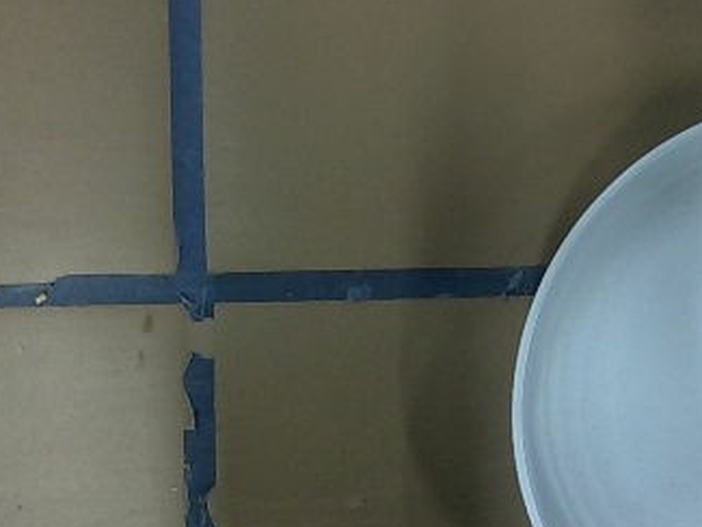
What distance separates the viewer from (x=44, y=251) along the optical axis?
333mm

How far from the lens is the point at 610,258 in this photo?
0.328 metres

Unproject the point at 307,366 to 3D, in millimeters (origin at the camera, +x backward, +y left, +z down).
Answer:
(-338, 14, 34)

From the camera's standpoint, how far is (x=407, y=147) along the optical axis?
33.0 cm

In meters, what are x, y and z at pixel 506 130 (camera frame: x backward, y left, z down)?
(-0.329, -0.052, -0.044)

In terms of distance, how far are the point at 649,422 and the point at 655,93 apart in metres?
0.113

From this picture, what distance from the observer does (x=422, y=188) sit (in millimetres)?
331

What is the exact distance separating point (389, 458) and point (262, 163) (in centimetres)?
10.8

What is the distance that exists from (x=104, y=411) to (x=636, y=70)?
209 mm

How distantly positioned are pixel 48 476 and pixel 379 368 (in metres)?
0.112

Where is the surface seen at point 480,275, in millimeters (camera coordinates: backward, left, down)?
(-335, -44, 4)

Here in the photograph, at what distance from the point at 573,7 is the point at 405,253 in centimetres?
10.0

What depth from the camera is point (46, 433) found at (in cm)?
34.0

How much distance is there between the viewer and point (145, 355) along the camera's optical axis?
1.107 feet

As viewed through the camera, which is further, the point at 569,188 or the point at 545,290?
the point at 569,188

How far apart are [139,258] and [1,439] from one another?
73 mm

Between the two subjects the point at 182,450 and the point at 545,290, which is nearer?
the point at 545,290

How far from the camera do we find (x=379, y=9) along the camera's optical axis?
32.4cm

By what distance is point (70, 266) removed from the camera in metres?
0.334

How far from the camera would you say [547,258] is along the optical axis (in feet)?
1.100
